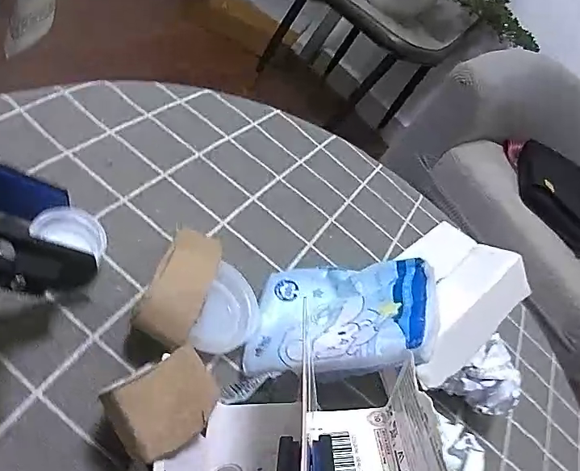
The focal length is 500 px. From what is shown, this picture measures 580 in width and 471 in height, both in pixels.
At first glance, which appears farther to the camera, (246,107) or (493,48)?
(493,48)

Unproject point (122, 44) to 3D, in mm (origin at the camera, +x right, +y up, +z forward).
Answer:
(-499, 591, 1364)

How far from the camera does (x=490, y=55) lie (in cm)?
101.2

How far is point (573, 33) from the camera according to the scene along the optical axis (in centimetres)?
129.0

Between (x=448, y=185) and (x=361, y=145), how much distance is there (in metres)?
0.658

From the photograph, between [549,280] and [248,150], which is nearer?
[248,150]

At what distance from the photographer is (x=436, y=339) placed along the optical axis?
6.87 inches

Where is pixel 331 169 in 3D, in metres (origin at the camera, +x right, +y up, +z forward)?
(0.028, 0.046, 0.344)

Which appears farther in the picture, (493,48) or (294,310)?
(493,48)

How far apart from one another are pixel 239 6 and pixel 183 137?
68.39 inches

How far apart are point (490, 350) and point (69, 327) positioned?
0.202 metres

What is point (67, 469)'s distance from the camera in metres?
0.135

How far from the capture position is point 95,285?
188 millimetres

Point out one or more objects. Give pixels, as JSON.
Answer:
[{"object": "clear blister pack", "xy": [306, 373]}]

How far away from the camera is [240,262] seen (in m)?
0.239

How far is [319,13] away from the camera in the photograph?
1.833 m

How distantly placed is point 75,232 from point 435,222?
0.277 metres

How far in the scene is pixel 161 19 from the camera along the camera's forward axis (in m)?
1.600
